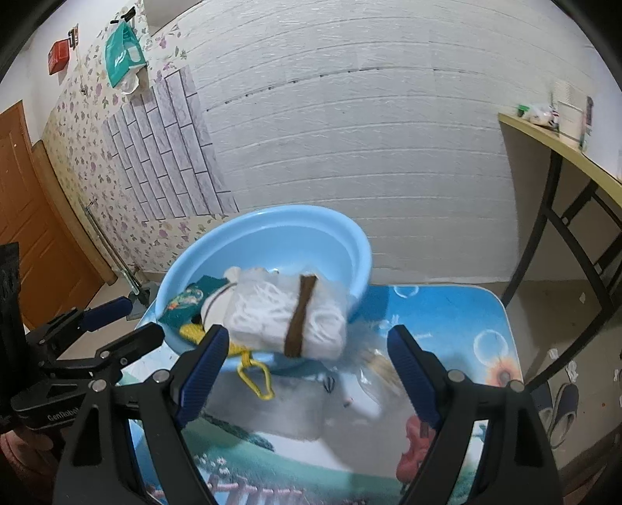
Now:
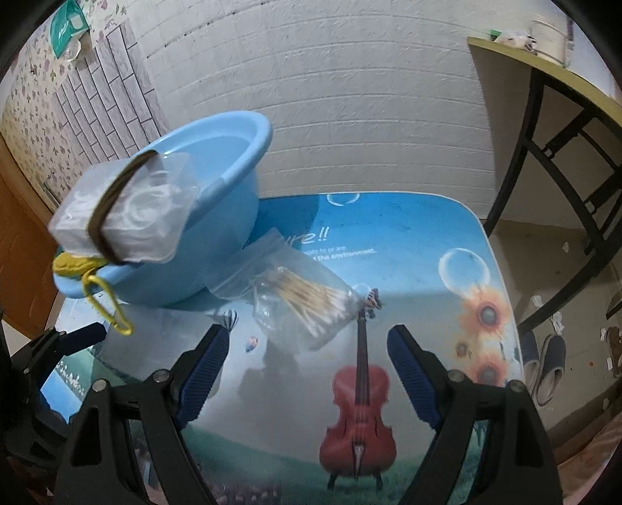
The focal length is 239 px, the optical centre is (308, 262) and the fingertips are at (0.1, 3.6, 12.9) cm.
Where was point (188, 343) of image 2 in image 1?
[304, 403]
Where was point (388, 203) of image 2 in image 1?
[439, 296]
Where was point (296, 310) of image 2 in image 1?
[384, 380]
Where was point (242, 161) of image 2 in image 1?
[363, 279]
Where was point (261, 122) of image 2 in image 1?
[357, 231]
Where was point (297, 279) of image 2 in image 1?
[383, 358]
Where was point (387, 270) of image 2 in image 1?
[440, 349]
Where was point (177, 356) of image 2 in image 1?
[298, 414]
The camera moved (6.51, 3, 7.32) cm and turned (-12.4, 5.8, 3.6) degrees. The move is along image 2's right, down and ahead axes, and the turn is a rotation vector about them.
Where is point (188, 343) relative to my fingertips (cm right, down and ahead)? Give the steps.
In image 1: (304, 403)
Lens distortion: too large to triangulate
Estimated depth ≈ 13.8 cm
Right of the camera ≈ -8.0 cm
Down from the camera ≈ 5.4 cm
From the fingertips = (right, down, depth) - fingertips = (-8.0, 5.4, 13.8) - (0.1, 3.6, 12.9) = (-8.1, 1.8, 0.9) cm
Would closing now pinch that exact spot? no
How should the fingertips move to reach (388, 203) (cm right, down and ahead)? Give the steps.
In image 1: (439, 296)
Lens distortion: too large to triangulate
Estimated depth ≈ 22.5 cm
Right of the camera ≈ 8.1 cm
Down from the camera ≈ -5.8 cm
From the fingertips = (right, down, depth) - fingertips = (8.1, -5.8, 22.5) - (0.1, 3.6, 12.9) = (8.0, -9.4, 9.6) cm
Would closing now pinch that exact spot? no
